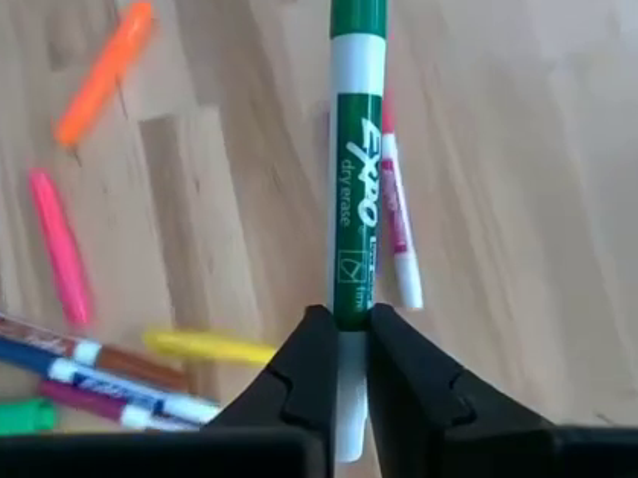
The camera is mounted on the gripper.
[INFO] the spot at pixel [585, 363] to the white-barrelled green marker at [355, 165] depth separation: 156 mm
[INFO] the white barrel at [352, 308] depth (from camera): 98 mm
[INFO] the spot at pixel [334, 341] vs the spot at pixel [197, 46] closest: the spot at pixel [334, 341]
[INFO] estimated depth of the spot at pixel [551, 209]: 257 mm
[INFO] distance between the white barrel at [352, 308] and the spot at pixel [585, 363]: 204 mm
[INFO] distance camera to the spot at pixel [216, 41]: 267 mm
